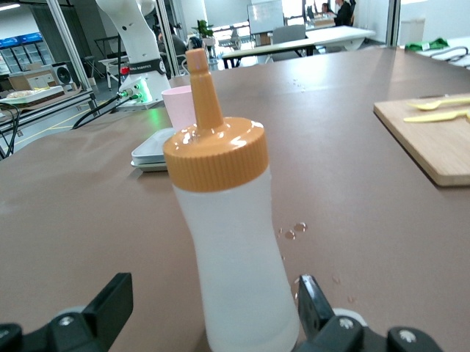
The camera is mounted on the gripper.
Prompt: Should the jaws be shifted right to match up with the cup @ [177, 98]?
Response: no

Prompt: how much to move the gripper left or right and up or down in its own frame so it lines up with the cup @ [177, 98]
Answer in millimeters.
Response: left 87 mm, then up 155 mm

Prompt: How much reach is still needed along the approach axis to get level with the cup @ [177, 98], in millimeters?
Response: approx. 337 mm

